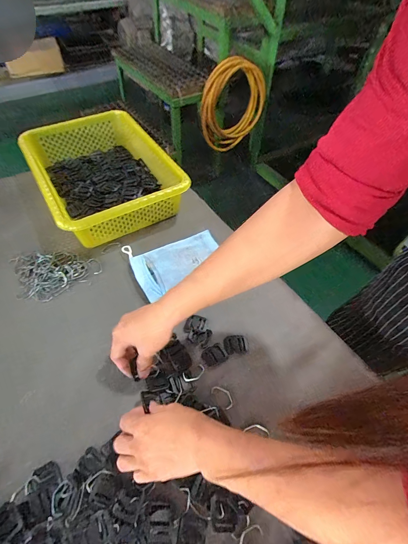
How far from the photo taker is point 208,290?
12.89 inches

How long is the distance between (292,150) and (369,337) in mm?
1695

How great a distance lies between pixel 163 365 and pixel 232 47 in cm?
137.2

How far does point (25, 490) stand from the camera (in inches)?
13.17

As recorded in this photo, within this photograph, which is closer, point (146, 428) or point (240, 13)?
point (146, 428)

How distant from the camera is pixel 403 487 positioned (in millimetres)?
180

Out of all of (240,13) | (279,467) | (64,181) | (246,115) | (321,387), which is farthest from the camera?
(246,115)

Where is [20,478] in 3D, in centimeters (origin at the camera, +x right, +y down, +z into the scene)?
(-22.2, 24.8, 34.4)

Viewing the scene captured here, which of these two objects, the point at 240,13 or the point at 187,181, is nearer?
the point at 187,181

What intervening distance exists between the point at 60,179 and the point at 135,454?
59.8cm

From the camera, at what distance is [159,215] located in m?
0.590

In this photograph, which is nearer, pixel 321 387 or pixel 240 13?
pixel 321 387

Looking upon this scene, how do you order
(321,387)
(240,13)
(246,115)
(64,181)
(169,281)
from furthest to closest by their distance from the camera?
(246,115) > (240,13) > (64,181) > (169,281) > (321,387)

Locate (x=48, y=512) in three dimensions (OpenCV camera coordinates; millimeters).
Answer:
(-175, 271, 322)

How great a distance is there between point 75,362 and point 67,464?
13.3 centimetres

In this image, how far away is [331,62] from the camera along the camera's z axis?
1648mm

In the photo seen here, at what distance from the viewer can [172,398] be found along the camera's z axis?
396 millimetres

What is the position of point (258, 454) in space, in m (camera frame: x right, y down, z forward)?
(0.046, 0.155, 0.244)

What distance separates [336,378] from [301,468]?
0.772 feet

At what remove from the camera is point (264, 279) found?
329 millimetres

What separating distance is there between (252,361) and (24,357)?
0.350 metres

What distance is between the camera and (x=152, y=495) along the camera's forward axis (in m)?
0.331

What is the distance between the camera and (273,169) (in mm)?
1937
